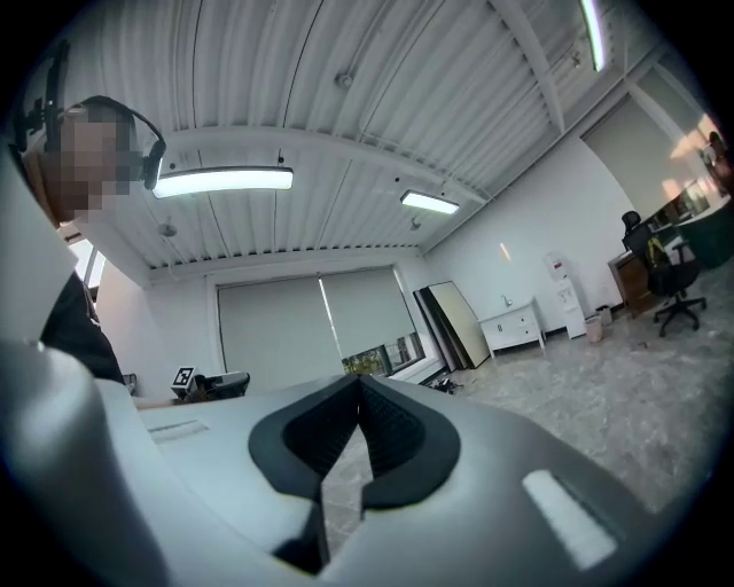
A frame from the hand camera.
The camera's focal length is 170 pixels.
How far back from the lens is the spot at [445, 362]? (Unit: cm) 323 centimetres.
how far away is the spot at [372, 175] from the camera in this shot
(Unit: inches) 75 inches.
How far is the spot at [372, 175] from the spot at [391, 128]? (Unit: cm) 61 centimetres.
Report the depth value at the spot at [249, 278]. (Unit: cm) 258 centimetres.
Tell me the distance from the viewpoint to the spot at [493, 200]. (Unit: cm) 273 centimetres.
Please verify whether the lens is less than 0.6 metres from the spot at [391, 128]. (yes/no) No.
